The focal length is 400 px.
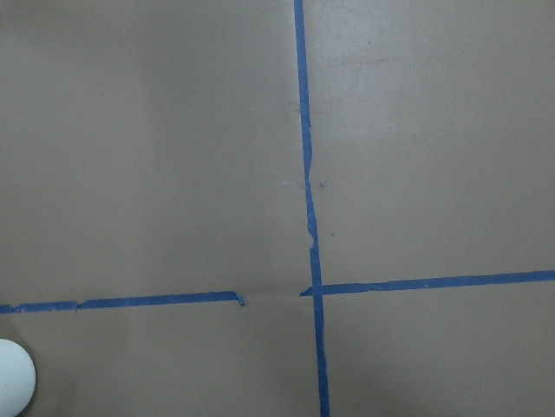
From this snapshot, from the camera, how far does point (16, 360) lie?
0.419 metres

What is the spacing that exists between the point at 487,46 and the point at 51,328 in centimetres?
56.8

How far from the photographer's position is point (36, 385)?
0.440 meters

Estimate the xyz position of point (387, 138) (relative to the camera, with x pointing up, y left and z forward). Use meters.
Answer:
(0.074, -0.117, 0.431)

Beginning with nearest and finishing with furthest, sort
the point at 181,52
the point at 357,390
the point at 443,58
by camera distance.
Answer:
the point at 357,390
the point at 443,58
the point at 181,52

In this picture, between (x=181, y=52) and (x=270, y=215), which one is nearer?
(x=270, y=215)

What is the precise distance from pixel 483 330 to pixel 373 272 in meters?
0.122

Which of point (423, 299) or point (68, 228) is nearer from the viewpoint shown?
point (423, 299)

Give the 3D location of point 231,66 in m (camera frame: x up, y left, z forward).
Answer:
(0.160, 0.053, 0.455)

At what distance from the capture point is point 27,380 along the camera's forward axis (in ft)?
1.385

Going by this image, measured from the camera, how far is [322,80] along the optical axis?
444mm

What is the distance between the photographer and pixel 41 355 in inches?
17.43

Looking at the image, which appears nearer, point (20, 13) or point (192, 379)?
point (192, 379)

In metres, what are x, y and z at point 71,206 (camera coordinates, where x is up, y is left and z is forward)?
(0.001, 0.236, 0.457)

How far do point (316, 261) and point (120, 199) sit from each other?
0.230 m

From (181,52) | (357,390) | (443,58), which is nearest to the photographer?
(357,390)

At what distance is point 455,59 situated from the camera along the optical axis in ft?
1.420

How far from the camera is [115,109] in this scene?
0.463 metres

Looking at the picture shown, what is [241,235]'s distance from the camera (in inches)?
17.13

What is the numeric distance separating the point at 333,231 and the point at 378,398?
0.174 meters

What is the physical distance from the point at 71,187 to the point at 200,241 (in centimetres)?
16.5

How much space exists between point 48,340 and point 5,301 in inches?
2.74

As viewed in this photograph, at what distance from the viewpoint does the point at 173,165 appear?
450 millimetres
